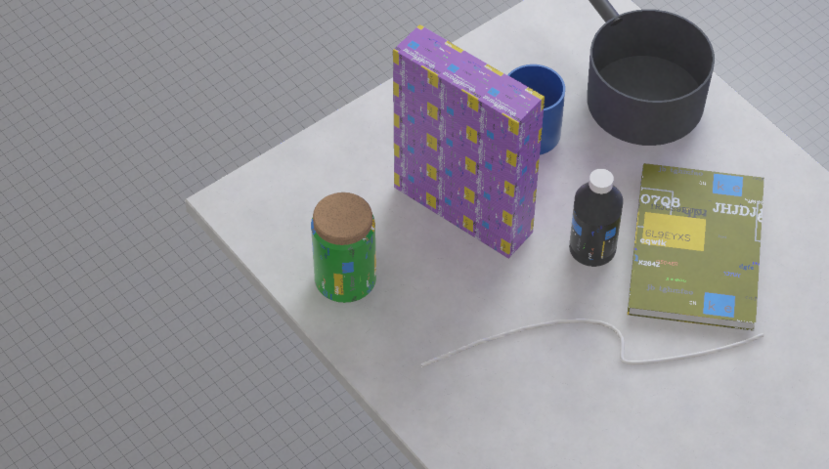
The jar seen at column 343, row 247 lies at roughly 2.44 metres from the camera.
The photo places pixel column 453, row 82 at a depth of 2.40 metres.
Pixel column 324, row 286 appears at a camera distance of 2.52 metres.
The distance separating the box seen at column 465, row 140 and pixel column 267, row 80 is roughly 1.28 metres.
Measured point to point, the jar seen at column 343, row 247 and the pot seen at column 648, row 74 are 0.59 metres apart.
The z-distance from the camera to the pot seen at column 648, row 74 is 2.77 metres.
